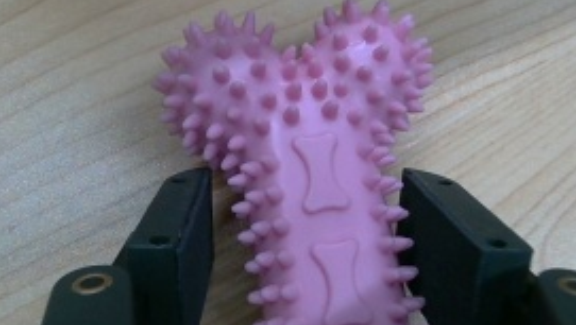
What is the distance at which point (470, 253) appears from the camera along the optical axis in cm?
7.1

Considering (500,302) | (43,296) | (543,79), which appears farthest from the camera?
(543,79)

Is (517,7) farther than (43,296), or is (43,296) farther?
(517,7)

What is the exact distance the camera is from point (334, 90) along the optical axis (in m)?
0.083

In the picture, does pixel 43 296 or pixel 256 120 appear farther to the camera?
pixel 43 296

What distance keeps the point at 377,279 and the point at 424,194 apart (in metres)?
0.020

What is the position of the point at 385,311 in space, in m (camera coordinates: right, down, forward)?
(0.015, 0.023, 0.072)

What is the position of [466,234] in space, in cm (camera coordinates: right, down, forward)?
(2.7, 1.1, 7.2)

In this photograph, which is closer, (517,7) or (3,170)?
(3,170)

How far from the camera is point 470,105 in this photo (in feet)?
0.407

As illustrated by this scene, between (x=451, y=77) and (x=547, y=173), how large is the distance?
34mm

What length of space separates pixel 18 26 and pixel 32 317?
0.252 ft

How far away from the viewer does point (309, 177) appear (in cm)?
7.8

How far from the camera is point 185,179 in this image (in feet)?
0.292

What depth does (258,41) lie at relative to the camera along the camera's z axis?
84 millimetres

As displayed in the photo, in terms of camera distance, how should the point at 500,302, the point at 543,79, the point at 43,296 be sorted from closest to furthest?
1. the point at 500,302
2. the point at 43,296
3. the point at 543,79

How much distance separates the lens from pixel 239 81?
8.1 cm

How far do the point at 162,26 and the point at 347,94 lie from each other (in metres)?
0.066

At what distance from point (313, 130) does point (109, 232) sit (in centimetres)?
6.0

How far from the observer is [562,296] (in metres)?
0.064

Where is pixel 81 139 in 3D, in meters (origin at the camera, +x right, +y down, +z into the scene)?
(-0.053, -0.006, 0.115)

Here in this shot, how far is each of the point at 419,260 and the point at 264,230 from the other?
3.1 centimetres

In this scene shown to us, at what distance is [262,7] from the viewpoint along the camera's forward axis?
128 mm
